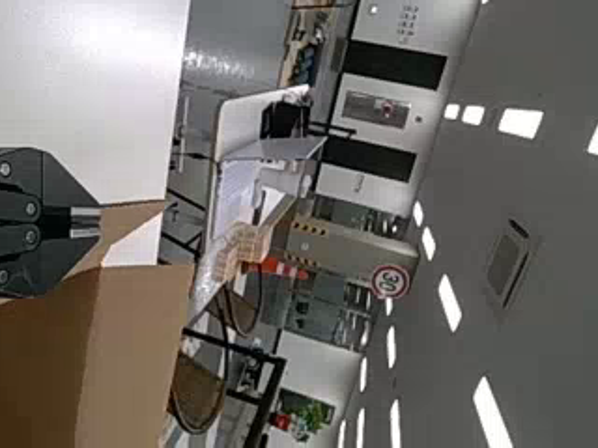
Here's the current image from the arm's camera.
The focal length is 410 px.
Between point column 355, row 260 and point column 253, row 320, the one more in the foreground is point column 253, row 320.
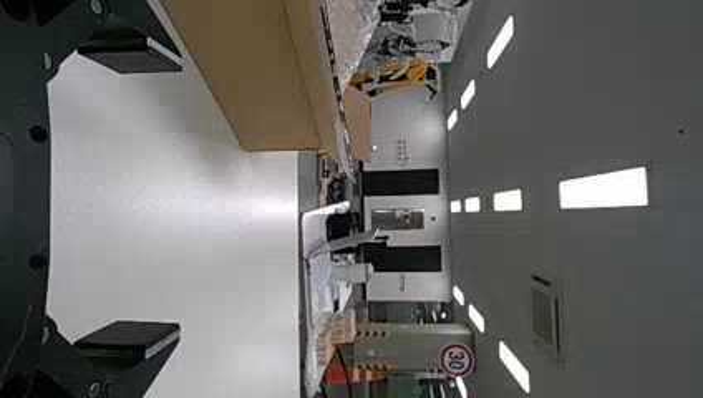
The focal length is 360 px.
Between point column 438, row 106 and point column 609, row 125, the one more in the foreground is point column 609, row 125.
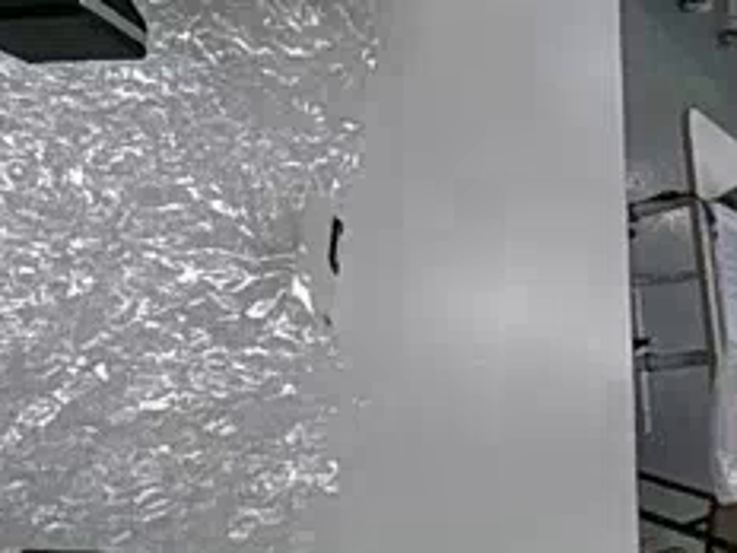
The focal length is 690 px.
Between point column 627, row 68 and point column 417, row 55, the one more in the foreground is point column 417, row 55.
